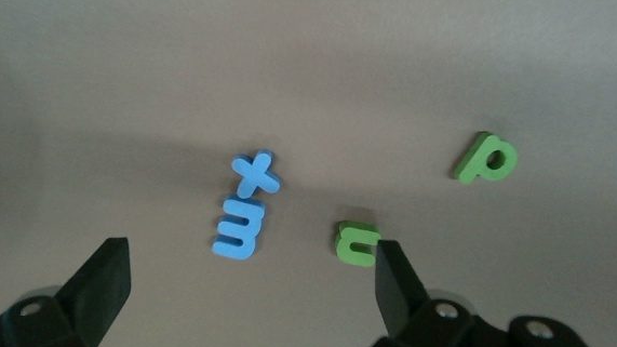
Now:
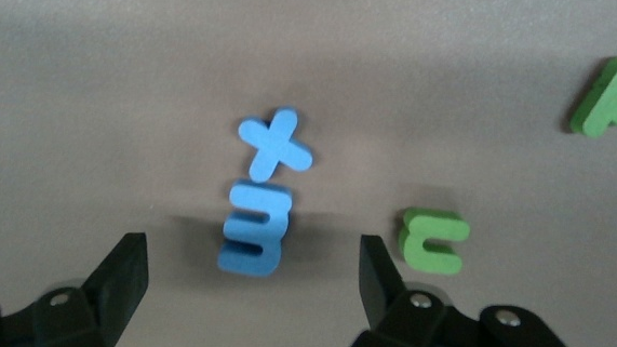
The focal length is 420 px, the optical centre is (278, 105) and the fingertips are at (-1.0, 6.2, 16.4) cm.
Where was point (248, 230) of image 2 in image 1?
[234, 229]
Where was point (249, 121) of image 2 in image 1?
[238, 159]
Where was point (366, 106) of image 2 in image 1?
[319, 153]
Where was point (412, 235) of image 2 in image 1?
[343, 239]
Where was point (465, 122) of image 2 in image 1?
[384, 167]
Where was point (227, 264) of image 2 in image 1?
[219, 250]
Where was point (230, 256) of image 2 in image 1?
[221, 245]
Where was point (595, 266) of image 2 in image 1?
[466, 267]
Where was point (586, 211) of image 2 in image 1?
[461, 231]
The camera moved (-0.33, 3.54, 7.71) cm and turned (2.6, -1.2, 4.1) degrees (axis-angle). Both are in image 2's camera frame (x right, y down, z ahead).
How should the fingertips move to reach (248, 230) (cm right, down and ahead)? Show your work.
Match in image 1: (234, 229)
Lens distortion: small
With the camera's turn undone = (234, 229) rotated by (-2.6, 1.2, -4.1) degrees = (252, 252)
Parallax in y = 252 - 230 = 22 px
Pixels from centre = 252 - 105 = 147 px
Depth = (focal length * move down - pixels from centre * move ahead) / parallax = (420 * 3.54 - 147 * 7.71) / 22 = (1486.8 - 1133.37) / 22 = 353.43 / 22 = 16.1 cm
Right of the camera = (x - centre x) * depth / focal length = (248 - 278) * 16.1 / 420 = -1.2 cm
Down from the camera = (y - centre y) * depth / focal length = (230 - 105) * 16.1 / 420 = 4.8 cm
From the fingertips = (right, down, depth) - fingertips = (-1.2, 4.8, 16.1) - (-1.0, 6.2, 16.4) = (-0.2, -1.4, -0.3) cm
Is that point where the fingertips would close? maybe
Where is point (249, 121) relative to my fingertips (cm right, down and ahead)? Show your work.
Match in image 1: (238, 159)
Lens distortion: small
With the camera's turn undone = (238, 159) rotated by (-2.6, 1.2, -4.1) degrees = (251, 181)
Parallax in y = 181 - 121 = 60 px
Pixels from centre = 181 - 105 = 76 px
Depth = (focal length * move down - pixels from centre * move ahead) / parallax = (420 * 3.54 - 76 * 7.71) / 60 = (1486.8 - 585.96) / 60 = 900.84 / 60 = 15.0 cm
Right of the camera = (x - centre x) * depth / focal length = (249 - 278) * 15.0 / 420 = -1.0 cm
Down from the camera = (y - centre y) * depth / focal length = (121 - 105) * 15.0 / 420 = 0.6 cm
From the fingertips = (right, down, depth) - fingertips = (-1.0, 0.6, 15.0) - (-1.0, 6.2, 16.4) = (0.0, -5.6, -1.4) cm
Is that point where the fingertips would close? no
